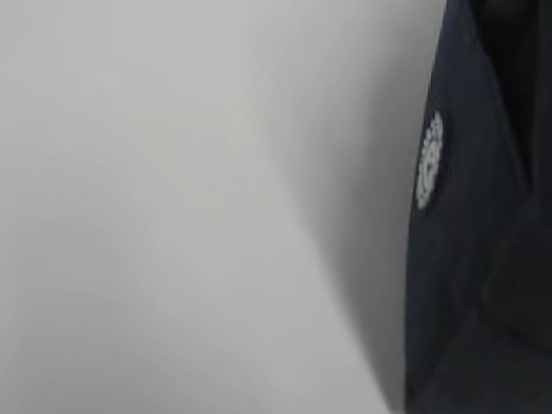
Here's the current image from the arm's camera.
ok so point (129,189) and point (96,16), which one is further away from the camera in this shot Point (96,16).
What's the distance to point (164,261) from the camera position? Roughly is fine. 30 cm.
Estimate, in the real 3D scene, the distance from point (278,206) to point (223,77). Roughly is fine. 9 cm.
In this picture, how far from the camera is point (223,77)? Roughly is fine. 38 cm.
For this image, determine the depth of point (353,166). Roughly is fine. 33 cm.
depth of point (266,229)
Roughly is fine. 31 cm.
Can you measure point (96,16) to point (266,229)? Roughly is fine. 18 cm.
